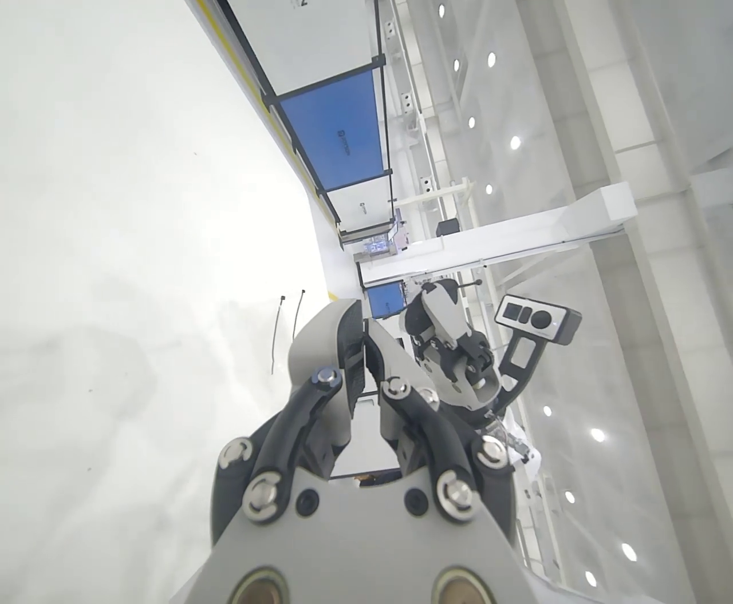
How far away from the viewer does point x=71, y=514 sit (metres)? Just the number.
0.12
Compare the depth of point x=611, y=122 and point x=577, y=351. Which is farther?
point x=577, y=351
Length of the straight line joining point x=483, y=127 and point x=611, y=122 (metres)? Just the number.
1.79
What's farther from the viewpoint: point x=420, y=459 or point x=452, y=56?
point x=452, y=56
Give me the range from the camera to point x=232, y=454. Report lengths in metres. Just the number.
0.07
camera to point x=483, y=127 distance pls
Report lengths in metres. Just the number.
4.12
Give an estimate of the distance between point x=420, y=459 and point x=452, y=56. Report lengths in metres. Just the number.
6.35
